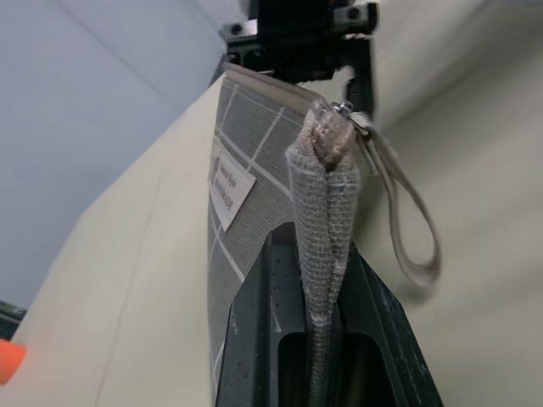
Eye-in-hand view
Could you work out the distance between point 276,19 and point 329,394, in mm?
About 152 mm apart.
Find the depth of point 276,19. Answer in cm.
That's 15.4 cm.
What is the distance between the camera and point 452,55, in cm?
Roughly 20.4 cm from the viewpoint.
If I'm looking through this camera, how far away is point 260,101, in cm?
That's 13.4 cm.
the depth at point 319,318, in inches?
I'd say 2.4 in.
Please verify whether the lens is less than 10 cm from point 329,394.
yep
